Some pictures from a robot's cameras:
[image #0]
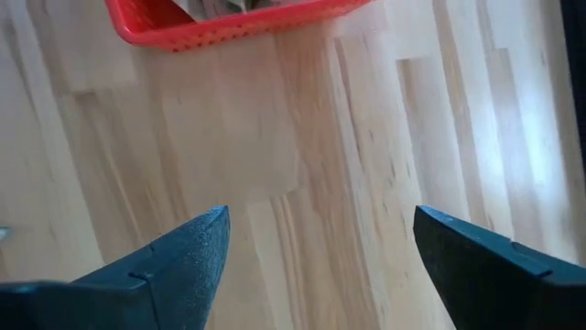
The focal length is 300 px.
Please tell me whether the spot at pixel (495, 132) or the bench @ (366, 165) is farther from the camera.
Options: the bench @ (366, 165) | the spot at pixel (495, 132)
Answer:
the spot at pixel (495, 132)
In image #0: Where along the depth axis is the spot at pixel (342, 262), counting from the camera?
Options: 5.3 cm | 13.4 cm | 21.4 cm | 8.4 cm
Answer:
21.4 cm
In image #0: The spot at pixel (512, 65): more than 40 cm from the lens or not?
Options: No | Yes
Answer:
No
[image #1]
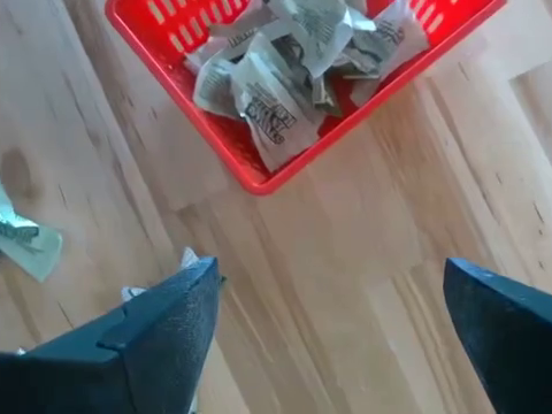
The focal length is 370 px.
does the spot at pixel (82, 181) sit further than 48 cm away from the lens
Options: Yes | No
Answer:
No
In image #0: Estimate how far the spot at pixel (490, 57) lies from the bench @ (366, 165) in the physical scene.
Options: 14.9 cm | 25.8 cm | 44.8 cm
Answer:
14.9 cm
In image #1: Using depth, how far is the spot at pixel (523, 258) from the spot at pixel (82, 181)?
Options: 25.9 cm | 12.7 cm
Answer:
25.9 cm
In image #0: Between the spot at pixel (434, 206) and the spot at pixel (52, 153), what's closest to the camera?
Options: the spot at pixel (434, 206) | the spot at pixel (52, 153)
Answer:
the spot at pixel (52, 153)
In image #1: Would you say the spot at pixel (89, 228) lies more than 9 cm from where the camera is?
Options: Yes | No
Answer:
Yes
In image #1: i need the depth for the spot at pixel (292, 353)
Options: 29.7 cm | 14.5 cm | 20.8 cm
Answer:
20.8 cm
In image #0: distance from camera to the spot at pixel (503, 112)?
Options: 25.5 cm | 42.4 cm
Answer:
25.5 cm
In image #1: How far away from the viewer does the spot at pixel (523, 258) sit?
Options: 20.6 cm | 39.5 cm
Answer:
20.6 cm
